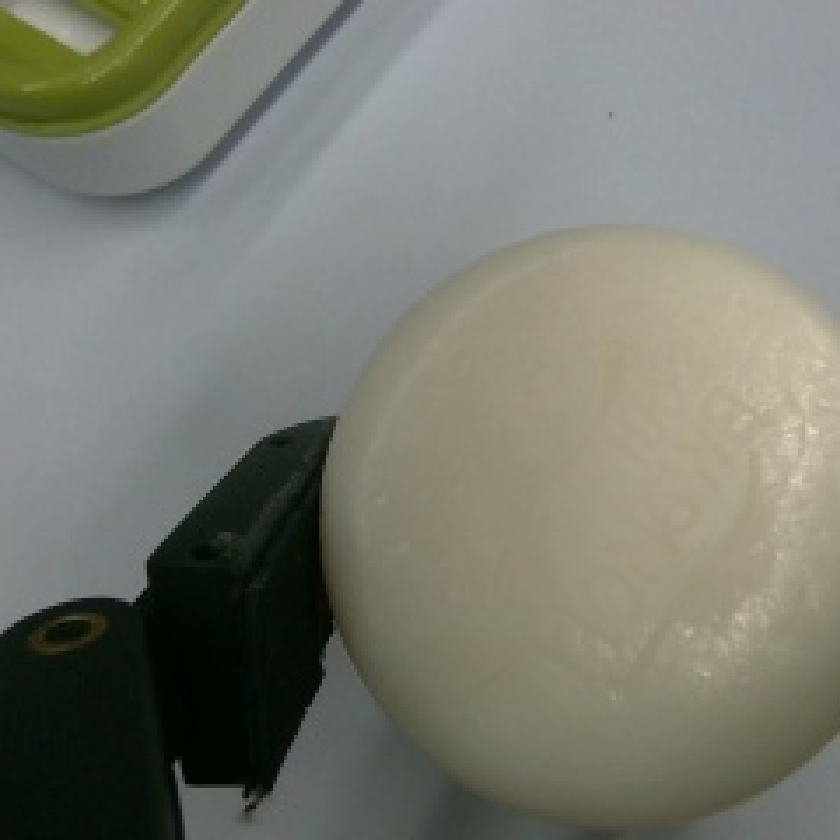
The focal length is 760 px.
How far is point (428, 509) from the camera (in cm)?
7.4
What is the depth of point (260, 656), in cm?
6.8
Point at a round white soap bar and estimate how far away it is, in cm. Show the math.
Pixel: (621, 488)
Edge pixels: (408, 315), (829, 736)
Size in the image = √((829 - 408)² + (736 - 315)²) = 595 px
Real size ≈ 5.9 cm
Distance from the camera = focal length · real size / size in the image = 760 · 5.9 / 595 = 7.5 cm
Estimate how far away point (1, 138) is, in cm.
13.4
